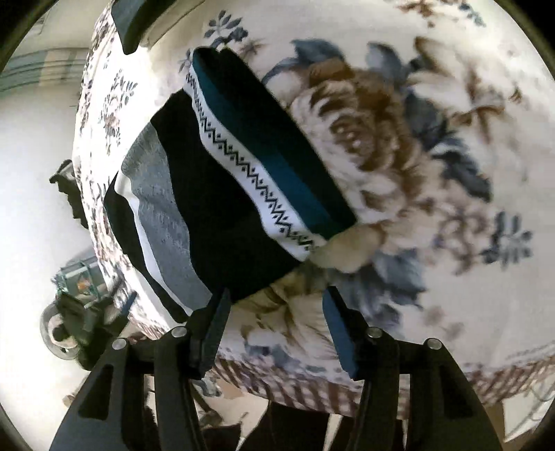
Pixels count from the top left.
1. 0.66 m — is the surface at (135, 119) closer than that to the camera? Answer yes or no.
Yes.
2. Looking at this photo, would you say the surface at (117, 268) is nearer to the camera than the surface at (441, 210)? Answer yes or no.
No.
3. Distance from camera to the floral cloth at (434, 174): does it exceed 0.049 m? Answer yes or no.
Yes.
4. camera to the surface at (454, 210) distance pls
The surface at (454, 210) sits about 0.119 m away.
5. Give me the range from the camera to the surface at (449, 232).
0.123 m or so.
